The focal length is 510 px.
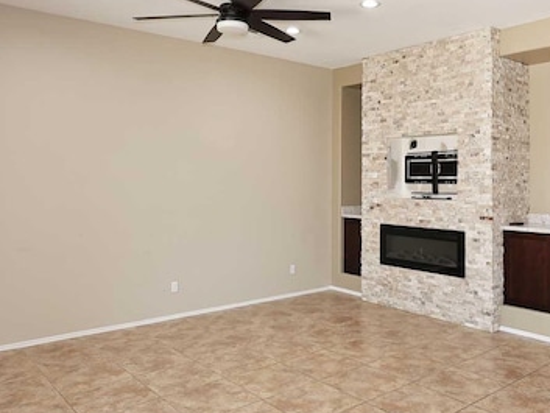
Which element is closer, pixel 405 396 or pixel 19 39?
pixel 405 396

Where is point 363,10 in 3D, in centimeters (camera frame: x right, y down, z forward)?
(85, -187, 466)

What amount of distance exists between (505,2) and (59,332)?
209 inches

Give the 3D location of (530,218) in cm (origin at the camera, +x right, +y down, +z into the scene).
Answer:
(292, 15, 553)

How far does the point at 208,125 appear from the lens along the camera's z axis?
20.5 ft

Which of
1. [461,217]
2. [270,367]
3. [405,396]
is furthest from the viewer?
[461,217]

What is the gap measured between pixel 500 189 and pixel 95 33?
15.0 feet

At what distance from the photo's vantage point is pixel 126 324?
229 inches

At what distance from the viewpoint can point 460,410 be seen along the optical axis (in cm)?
347

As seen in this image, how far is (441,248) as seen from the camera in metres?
5.65

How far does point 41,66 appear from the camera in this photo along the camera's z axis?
5190mm

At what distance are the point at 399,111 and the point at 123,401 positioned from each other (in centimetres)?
422

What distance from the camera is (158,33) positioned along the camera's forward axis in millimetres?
5776

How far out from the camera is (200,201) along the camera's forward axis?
625 cm

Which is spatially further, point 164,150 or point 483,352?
point 164,150

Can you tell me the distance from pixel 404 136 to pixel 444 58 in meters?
1.05

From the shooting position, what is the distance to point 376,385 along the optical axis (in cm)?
396

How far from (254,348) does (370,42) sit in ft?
11.9

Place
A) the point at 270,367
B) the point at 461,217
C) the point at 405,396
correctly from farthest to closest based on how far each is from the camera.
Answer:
the point at 461,217 > the point at 270,367 > the point at 405,396

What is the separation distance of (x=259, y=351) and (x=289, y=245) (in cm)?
235

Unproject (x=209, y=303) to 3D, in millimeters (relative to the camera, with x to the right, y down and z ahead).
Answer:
(-755, 1145, 6367)

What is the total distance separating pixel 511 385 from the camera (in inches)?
151

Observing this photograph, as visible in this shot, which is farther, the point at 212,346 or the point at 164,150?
the point at 164,150
